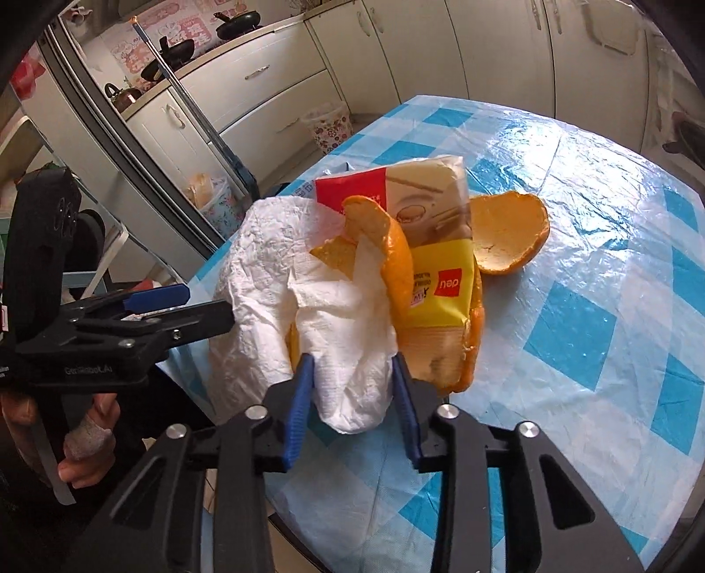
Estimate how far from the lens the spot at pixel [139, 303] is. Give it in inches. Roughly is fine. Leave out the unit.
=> 7
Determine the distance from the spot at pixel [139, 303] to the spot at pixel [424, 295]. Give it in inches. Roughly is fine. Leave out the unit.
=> 8
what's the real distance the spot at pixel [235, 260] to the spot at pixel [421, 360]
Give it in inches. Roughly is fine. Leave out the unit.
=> 5
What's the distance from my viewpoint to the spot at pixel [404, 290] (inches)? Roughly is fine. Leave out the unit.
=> 5
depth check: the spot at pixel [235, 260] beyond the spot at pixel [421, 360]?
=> yep
